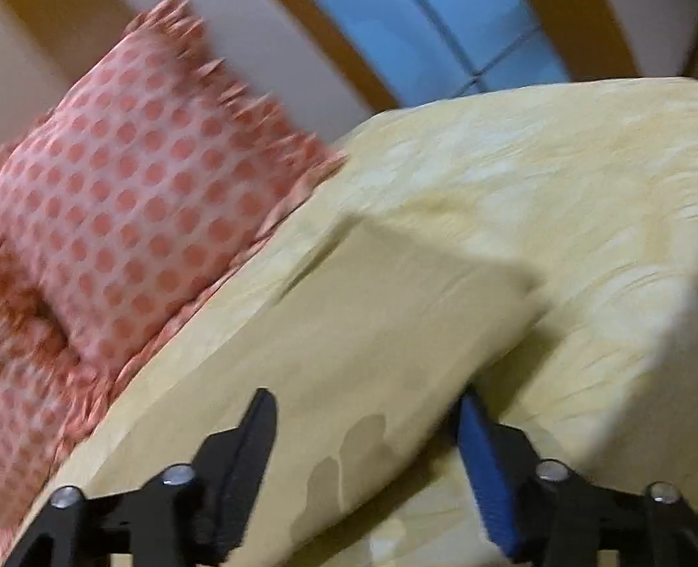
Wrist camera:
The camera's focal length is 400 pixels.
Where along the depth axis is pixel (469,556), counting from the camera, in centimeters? 9.1 cm
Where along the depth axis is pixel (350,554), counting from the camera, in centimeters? 11.4 cm
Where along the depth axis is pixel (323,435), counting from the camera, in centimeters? 14.2 cm
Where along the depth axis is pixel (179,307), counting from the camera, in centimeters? 45.6 cm
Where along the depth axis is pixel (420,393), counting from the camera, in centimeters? 12.4 cm
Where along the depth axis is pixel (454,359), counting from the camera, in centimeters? 12.3 cm
